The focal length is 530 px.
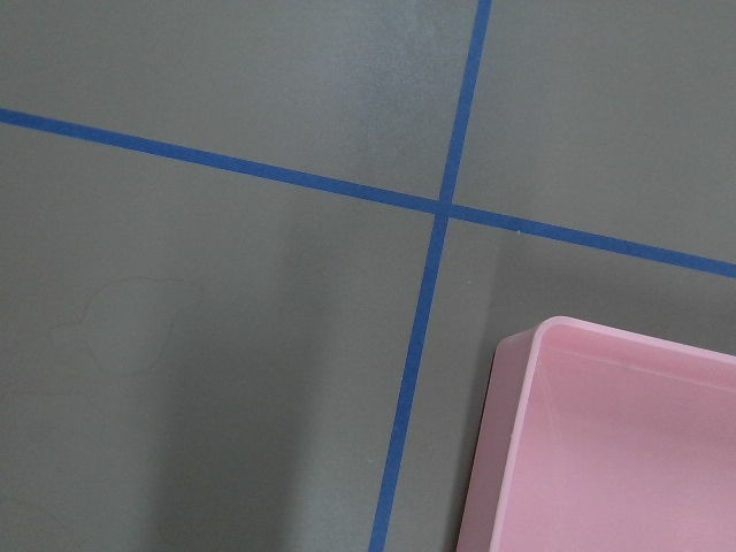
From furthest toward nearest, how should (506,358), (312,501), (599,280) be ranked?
(599,280) > (312,501) > (506,358)

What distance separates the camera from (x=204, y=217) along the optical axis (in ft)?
1.238

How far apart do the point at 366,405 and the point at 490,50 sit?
10.90 inches

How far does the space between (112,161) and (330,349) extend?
0.674ft

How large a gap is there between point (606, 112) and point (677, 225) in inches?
3.89

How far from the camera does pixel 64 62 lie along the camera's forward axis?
387mm

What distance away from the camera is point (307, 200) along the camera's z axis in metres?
0.381

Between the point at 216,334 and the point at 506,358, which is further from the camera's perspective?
the point at 216,334

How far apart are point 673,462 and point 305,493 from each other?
254 millimetres

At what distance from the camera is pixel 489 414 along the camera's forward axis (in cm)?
34.3

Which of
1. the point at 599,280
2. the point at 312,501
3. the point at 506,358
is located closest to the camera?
the point at 506,358

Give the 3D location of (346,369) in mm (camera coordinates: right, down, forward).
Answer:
(-16, 66, 369)

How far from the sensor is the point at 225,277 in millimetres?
373

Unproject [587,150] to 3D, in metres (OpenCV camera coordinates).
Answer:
(0.161, -0.092, 0.392)

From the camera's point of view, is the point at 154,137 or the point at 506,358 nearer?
the point at 506,358

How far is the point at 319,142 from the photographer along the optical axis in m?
0.386

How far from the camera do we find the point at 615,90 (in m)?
0.398

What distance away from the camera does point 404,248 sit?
1.245 feet

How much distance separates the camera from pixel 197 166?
38.1 cm

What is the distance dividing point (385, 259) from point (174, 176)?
0.162m

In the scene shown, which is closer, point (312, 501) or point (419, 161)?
point (312, 501)

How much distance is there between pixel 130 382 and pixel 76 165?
159 mm

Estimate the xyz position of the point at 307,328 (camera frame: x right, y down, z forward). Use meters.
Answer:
(-0.043, 0.038, 0.371)
